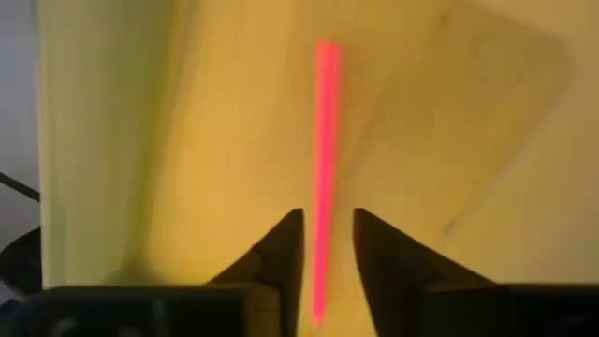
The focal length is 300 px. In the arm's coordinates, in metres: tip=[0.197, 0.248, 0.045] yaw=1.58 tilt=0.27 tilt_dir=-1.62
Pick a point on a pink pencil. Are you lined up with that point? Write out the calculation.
Pink pencil: at (324, 140)
Where the gripper would land: (349, 174)
Gap right in the image ≈ -0.014 m
Gap up in the image ≈ 0.018 m
Image right, in the arm's axes = (cos(yaw), sin(yaw)) = (cos(1.58), sin(1.58)) = (-0.009, 1.000)
Image up, in the arm's axes = (-sin(yaw), cos(yaw)) = (-1.000, -0.009)
Move = gap right × image right + gap up × image up = -0.014 × (-0.009, 1.000) + 0.018 × (-1.000, -0.009) = (-0.018, -0.014) m
Goal = tip + move = (0.197, 0.248) + (-0.018, -0.014) = (0.179, 0.234) m
Distance to move = √((-0.018)² + (-0.014)²) = 0.023 m
Lined up (within 0.02 m)? 0.023 ≥ 0.02, so no
